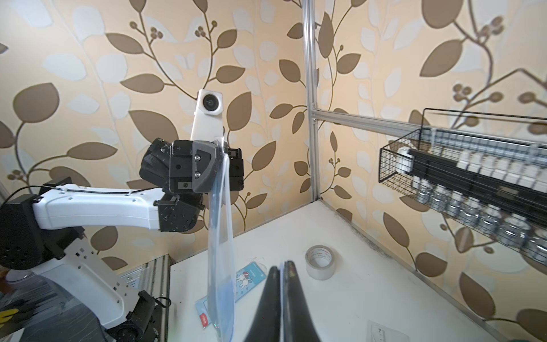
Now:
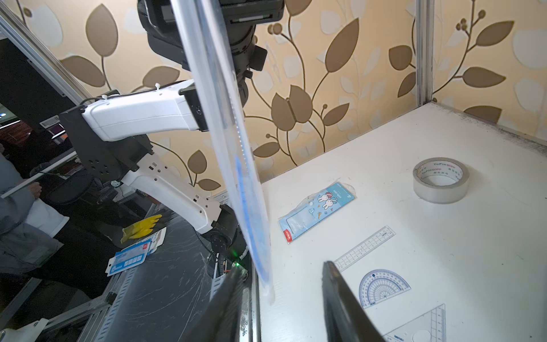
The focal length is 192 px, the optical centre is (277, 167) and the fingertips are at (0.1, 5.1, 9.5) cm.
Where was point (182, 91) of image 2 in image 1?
[158, 203]
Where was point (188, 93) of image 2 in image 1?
[162, 206]
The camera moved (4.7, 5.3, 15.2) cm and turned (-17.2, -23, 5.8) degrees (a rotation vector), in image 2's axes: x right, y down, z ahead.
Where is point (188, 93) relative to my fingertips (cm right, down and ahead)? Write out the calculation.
Same point in image 1: (162, 206)
Lens distortion: small, but non-square pixels can throw off triangulation
Depth ≈ 26.3 cm
Right of the camera ≈ -12.3 cm
Down from the camera ≈ -9.4 cm
From the fingertips = (right, down, depth) − fingertips = (-12.3, -9.4, 26.3) − (0.1, 5.1, 9.5) = (-12.4, -14.5, 16.8) cm
Would closing now pinch that exact spot? no
